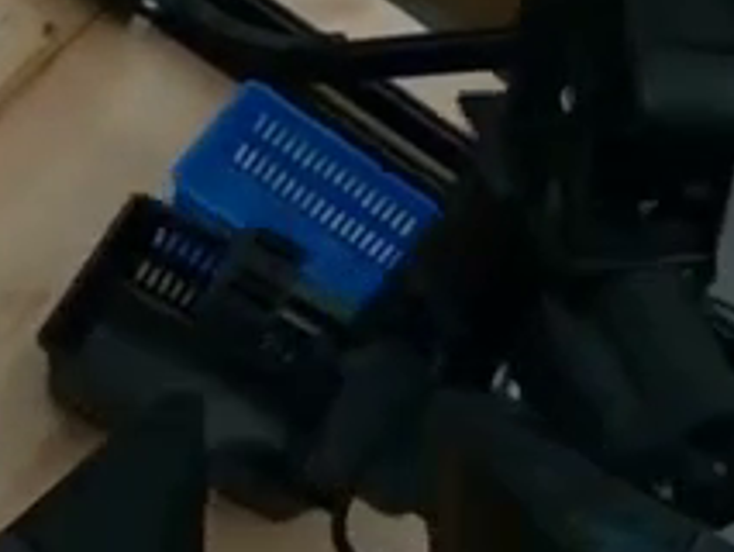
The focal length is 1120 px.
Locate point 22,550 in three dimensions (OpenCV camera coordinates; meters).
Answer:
(-0.022, 0.017, 0.069)

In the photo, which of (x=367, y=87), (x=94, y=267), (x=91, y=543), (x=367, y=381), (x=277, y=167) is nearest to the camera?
(x=91, y=543)

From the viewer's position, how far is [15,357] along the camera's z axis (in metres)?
0.52

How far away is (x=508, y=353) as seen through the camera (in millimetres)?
411

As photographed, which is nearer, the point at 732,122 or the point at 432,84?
the point at 732,122

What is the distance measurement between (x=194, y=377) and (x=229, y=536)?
7.7 cm

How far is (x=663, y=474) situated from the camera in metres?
0.36

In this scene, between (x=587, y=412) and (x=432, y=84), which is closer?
(x=587, y=412)

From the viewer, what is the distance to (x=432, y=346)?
1.429 ft

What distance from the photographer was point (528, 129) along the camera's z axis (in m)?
0.38

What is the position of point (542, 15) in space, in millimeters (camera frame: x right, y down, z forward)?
(57, -86, 378)

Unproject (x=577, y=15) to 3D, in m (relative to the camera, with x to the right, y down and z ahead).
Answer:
(0.066, -0.083, 0.366)

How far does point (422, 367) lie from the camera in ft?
1.43

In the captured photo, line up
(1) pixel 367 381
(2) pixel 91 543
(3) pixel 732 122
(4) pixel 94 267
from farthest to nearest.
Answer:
(4) pixel 94 267
(1) pixel 367 381
(3) pixel 732 122
(2) pixel 91 543

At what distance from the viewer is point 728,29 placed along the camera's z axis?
14.29 inches

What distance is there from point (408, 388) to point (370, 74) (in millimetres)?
306

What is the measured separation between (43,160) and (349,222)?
0.18 metres

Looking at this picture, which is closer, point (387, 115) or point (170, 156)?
point (170, 156)

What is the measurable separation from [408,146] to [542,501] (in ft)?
2.25

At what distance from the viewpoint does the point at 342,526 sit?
533 millimetres

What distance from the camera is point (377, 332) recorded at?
0.45 meters

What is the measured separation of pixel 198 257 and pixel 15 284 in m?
0.10

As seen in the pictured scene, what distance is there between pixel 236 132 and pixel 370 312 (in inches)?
8.46
